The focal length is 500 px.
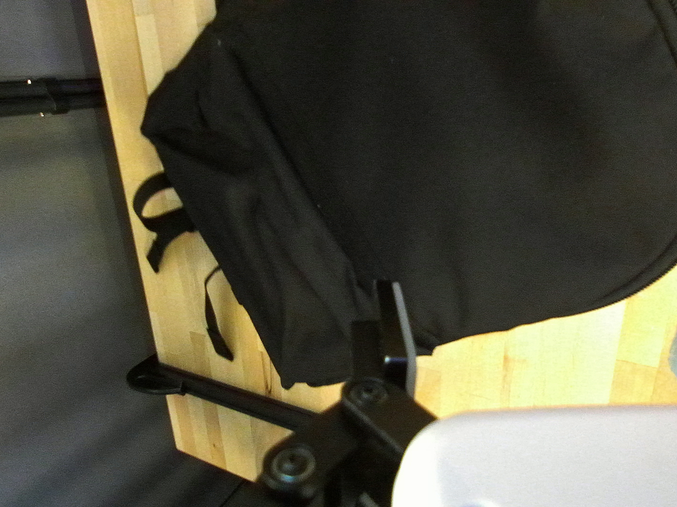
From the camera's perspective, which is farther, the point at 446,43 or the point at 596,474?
the point at 446,43

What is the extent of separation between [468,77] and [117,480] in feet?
2.733

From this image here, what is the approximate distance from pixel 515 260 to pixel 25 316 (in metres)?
0.640

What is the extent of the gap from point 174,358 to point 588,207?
55.8cm

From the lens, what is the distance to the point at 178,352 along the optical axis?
2.201 ft

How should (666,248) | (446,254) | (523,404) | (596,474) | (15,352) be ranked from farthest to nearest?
(15,352) > (523,404) > (446,254) > (666,248) > (596,474)

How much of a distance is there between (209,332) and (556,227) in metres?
0.439

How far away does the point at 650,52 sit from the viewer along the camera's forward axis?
0.261m

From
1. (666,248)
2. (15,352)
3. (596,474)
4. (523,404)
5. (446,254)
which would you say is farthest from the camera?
(15,352)

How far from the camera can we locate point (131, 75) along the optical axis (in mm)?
550

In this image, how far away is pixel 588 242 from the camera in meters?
0.308

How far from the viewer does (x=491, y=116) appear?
0.305 m

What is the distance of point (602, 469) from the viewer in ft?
0.230

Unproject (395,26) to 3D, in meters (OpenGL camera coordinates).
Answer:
(0.035, 0.141, -0.315)

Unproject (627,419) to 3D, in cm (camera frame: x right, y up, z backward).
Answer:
(4.5, -2.6, -7.8)

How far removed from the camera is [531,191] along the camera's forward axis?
12.20 inches

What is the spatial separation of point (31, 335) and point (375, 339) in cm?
70.2

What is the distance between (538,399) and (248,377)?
339mm

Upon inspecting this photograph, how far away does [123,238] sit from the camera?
775 mm

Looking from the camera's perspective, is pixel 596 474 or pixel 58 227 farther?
pixel 58 227

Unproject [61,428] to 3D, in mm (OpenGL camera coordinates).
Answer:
(-409, -259, -728)

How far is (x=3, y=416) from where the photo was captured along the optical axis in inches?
25.93
